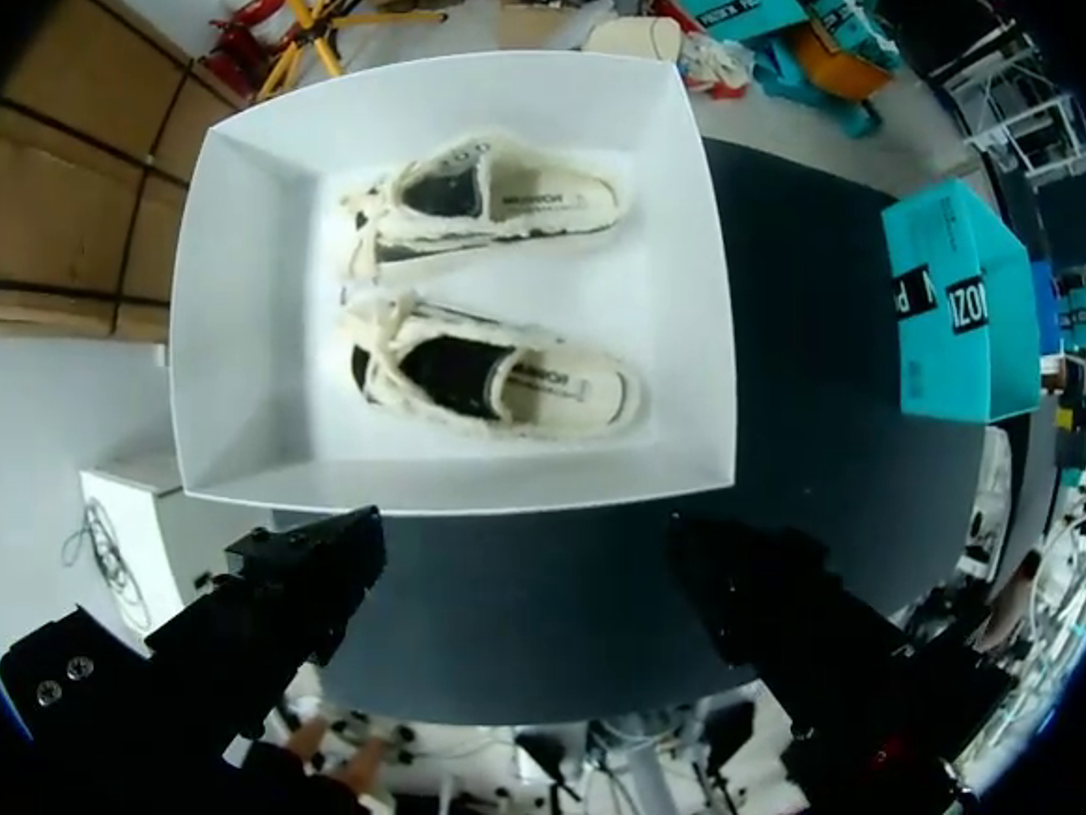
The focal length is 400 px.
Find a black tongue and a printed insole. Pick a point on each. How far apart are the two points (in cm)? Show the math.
Black tongue: at (451, 367), depth ≈ 27.8 cm
Printed insole: at (569, 393), depth ≈ 32.0 cm
Offset in the image plane ≈ 9.0 cm
Depth offset = 32.0 - 27.8 = 4.2 cm
Total distance = sqrt(offset in the image plane^2 + depth offset^2) = sqrt(9.0^2 + 4.2^2) = 9.9 cm
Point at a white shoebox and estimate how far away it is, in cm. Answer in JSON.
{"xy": [277, 430], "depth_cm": 32.0}
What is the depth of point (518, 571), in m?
0.347
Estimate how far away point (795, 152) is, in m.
1.109
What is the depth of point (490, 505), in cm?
21.4
